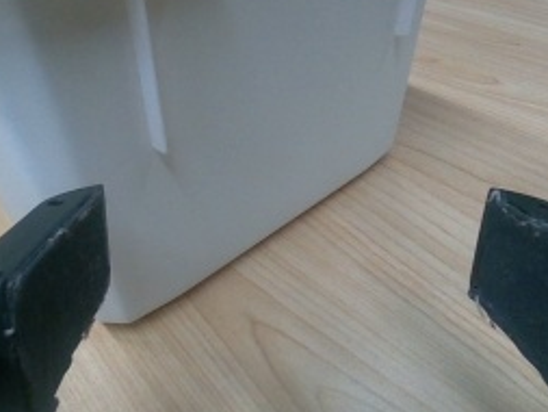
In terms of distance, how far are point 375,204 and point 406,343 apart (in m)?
0.068

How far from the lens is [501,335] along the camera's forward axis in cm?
15.7

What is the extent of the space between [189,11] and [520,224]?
8.1cm

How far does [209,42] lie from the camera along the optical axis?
0.375 ft

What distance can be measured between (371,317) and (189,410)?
0.066 meters

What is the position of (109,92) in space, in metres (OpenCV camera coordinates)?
(-0.037, -0.025, 0.102)

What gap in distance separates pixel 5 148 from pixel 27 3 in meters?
0.034

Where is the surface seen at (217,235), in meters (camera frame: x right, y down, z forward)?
(-0.019, 0.010, 0.159)

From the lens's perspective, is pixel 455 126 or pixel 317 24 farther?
pixel 455 126

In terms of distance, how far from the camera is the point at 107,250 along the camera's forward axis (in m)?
0.092

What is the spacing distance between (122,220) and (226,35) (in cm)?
5.5

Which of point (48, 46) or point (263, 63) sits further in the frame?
point (263, 63)

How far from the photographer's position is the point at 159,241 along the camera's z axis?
13.9cm

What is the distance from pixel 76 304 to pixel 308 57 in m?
0.102

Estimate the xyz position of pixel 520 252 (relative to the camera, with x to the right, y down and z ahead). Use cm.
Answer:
(4.3, 0.8, 8.5)

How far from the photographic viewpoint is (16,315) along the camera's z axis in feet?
0.201

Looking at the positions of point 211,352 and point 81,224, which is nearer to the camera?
point 81,224

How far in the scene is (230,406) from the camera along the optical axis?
0.452ft

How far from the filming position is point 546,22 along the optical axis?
0.362 meters

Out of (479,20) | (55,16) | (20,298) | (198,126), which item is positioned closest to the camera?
(20,298)

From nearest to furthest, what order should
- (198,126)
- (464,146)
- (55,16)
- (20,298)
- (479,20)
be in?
(20,298), (55,16), (198,126), (464,146), (479,20)

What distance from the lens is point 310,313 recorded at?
0.163 m

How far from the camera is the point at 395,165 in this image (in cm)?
22.7
